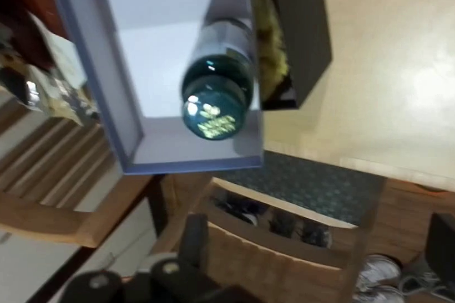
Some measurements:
[request] what is distance of the green-capped bottle to the camera
(in centimeters) Tell me briefly.
[reply] About 24.1 centimeters from the camera.
[request] What width must the gripper clear to close on the green-capped bottle, in centimeters? Answer in a sentence.
[reply] It's about 4.4 centimeters across.
